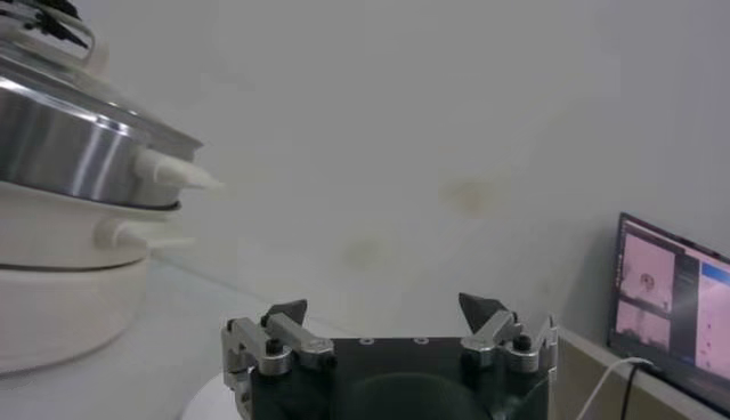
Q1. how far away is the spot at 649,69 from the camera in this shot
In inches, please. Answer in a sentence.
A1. That's 28.1 in.

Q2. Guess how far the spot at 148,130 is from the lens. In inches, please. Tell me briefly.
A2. About 11.9 in from the camera.

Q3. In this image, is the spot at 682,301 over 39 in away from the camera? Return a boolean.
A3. false

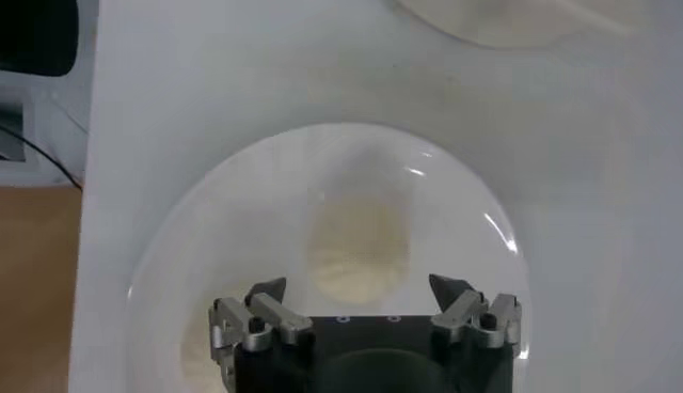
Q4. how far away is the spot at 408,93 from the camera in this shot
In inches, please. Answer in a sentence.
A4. That's 11.3 in.

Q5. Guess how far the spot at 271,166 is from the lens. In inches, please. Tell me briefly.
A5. About 10.2 in from the camera.

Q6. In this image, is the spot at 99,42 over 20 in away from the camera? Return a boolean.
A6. false

